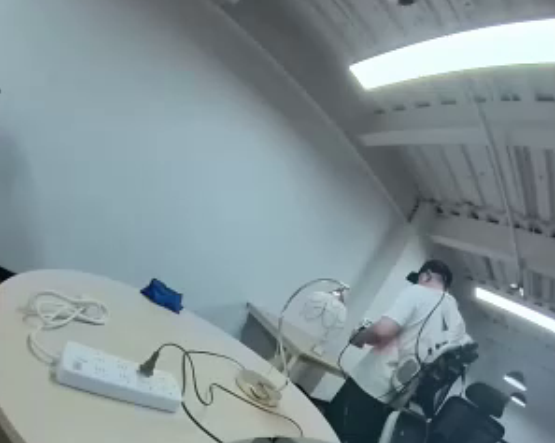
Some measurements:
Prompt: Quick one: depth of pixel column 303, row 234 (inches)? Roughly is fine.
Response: around 106in

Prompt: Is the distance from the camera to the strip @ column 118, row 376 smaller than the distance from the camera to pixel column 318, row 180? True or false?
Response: true

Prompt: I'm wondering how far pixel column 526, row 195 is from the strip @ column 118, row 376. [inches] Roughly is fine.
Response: around 123in

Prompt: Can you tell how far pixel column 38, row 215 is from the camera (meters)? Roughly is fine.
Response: around 1.55m

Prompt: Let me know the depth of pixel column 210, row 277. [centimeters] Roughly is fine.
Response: around 224cm

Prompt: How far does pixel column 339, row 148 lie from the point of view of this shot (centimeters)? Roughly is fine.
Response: around 277cm

